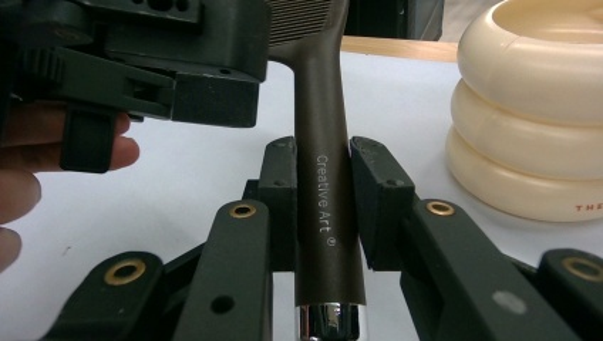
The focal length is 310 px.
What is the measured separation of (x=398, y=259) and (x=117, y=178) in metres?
0.286

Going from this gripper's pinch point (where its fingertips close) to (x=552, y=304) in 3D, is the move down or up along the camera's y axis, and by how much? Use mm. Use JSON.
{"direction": "down", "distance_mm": 18}

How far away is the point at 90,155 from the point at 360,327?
0.416ft

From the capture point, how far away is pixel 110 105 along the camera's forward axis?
0.128m

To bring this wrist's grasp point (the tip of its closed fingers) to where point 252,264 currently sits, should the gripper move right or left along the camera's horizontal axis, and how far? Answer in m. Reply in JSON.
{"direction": "left", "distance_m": 0.017}

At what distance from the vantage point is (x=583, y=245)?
0.162 metres

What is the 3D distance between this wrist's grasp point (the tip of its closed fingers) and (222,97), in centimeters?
7.1

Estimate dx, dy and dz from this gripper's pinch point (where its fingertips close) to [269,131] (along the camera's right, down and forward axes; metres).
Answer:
(-0.039, -0.044, 0.185)

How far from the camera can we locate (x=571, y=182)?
6.03 inches

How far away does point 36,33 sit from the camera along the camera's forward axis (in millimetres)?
75

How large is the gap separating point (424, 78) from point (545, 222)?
19.1 cm

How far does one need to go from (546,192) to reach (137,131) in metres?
0.368

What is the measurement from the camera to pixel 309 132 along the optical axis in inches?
3.64

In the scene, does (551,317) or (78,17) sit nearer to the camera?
(551,317)

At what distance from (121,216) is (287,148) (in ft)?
0.703

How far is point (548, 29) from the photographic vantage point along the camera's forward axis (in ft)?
0.590

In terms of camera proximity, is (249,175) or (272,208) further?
(249,175)

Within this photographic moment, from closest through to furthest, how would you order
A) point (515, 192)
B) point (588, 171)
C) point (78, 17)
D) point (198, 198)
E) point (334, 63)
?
point (78, 17) < point (334, 63) < point (588, 171) < point (515, 192) < point (198, 198)

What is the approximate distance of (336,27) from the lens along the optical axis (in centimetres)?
12.1

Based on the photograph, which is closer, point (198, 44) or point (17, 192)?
point (198, 44)

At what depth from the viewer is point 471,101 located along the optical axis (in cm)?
16.5

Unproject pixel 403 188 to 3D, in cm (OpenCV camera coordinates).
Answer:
(2.3, 0.4, 7.0)

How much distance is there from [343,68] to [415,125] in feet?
0.472

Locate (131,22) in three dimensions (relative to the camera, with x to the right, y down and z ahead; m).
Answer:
(-0.040, -0.035, 0.073)

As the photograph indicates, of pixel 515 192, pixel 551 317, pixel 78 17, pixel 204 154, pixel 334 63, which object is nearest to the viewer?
pixel 551 317

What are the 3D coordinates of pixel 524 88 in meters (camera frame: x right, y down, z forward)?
(0.095, -0.035, 0.130)

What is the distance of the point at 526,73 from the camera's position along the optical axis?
127 mm
